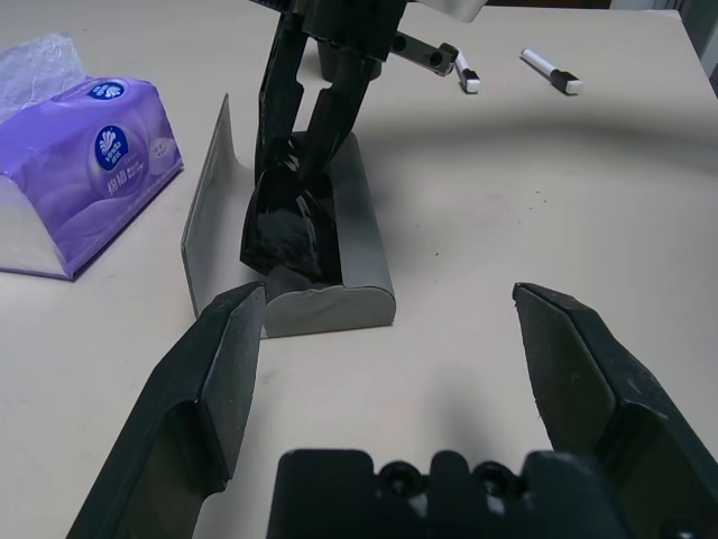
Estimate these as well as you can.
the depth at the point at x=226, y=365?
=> 0.091 metres.
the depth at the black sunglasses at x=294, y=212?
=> 0.205 metres.
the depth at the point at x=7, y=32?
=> 0.659 metres.
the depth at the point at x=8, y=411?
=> 0.175 metres.
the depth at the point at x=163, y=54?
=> 0.537 metres.
